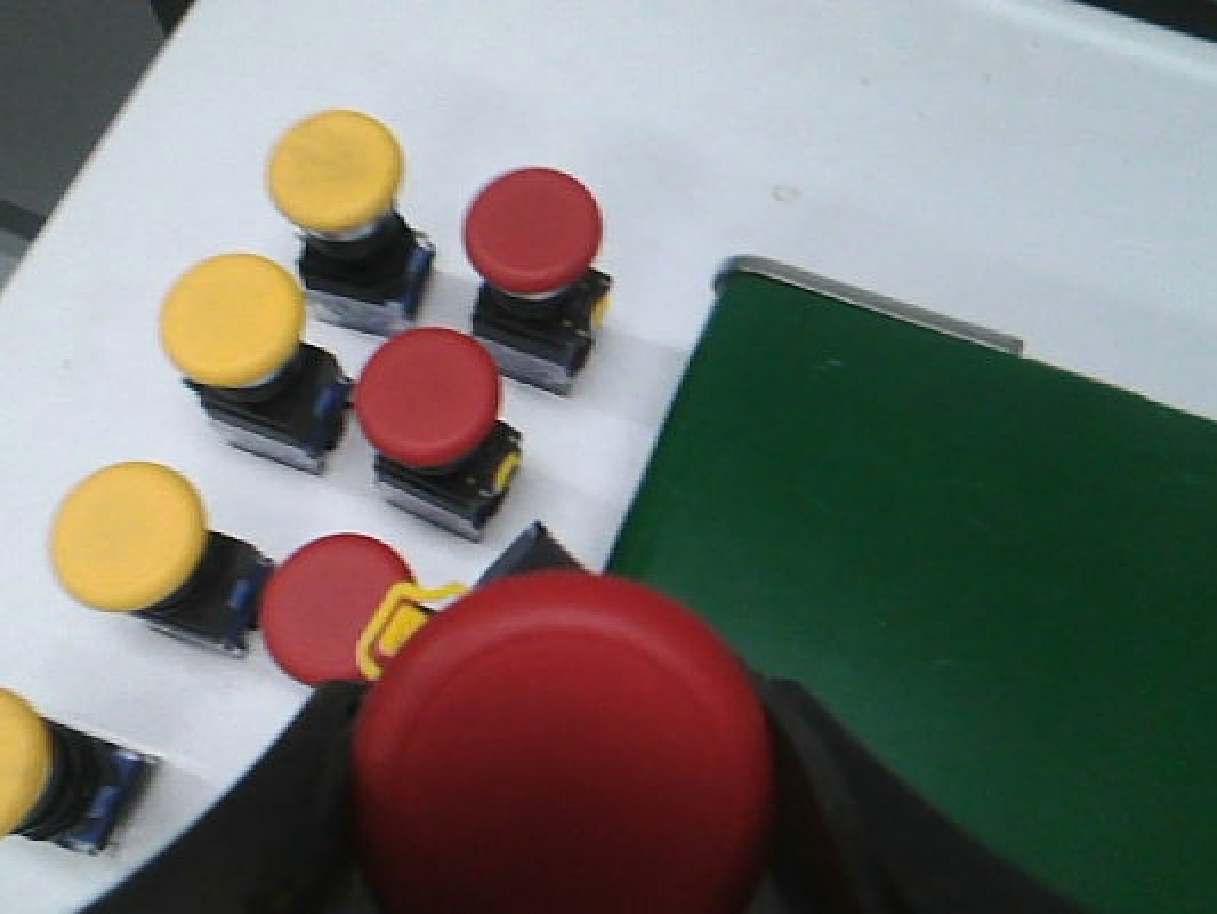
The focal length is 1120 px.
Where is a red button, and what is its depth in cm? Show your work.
Position in the image: (565, 743)
Endpoints: (357, 791), (770, 791)
Size in pixels = 770 - 357 = 413 px
Actual size: about 3.8 cm
Distance = focal length * actual size / size in pixels = 1120 * 3.8 / 413 = 10.3 cm
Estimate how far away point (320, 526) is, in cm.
35.3
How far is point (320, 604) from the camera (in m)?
0.27
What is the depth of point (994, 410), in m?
0.29
